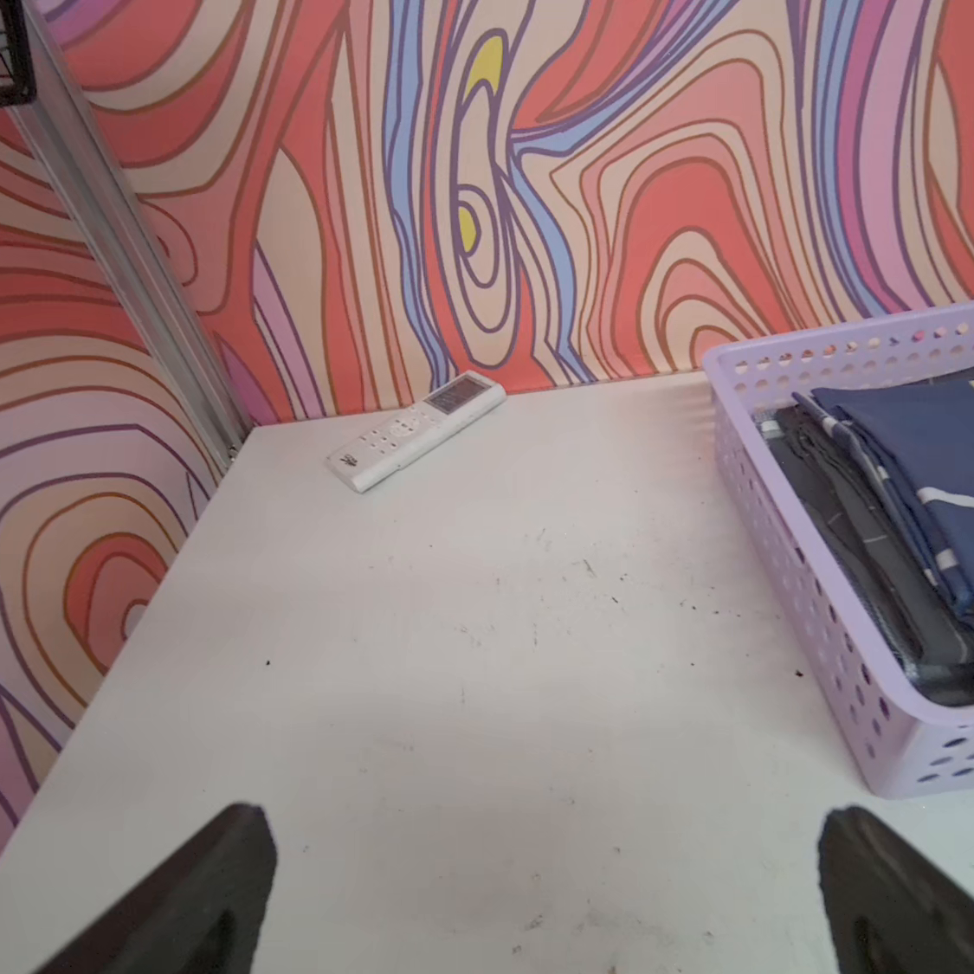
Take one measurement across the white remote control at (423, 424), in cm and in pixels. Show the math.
Physical span ≈ 15.4 cm
Edges: (340, 478), (491, 381)
Span in pixels = √((491 - 340)² + (478 - 381)²) = 179 px
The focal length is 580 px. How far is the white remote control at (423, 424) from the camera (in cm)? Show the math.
Distance = focal length × physical span / span in pixels = 580 × 15.4 / 179 = 49.9 cm
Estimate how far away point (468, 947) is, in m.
0.238
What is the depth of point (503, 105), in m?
0.439
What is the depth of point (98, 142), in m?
0.429
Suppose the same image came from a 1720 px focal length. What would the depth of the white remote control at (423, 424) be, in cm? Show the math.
Distance = focal length × physical span / span in pixels = 1720 × 15.4 / 179 = 148.0 cm
